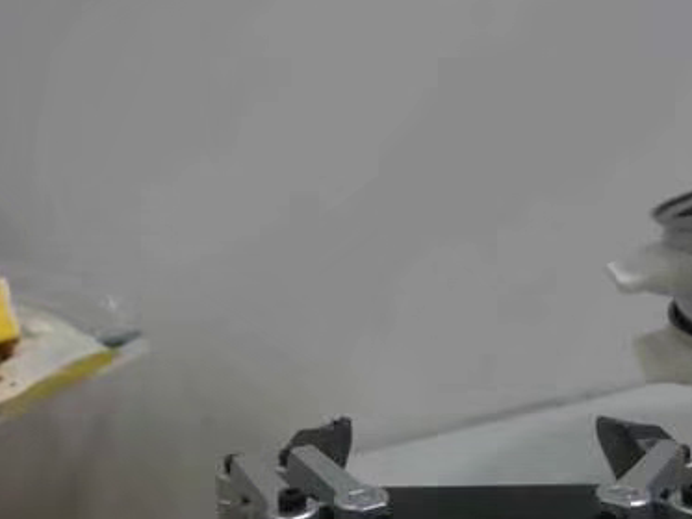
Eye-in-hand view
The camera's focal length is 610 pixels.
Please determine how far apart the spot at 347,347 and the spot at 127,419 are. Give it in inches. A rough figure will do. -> I'd say 12 in.
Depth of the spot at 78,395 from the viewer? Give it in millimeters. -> 804 mm, roughly.
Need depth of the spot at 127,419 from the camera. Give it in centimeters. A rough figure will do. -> Approximately 79 cm.
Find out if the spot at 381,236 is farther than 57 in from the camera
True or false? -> false
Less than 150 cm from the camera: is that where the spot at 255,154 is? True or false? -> true
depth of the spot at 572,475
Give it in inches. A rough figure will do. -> I'd estimate 20 in.
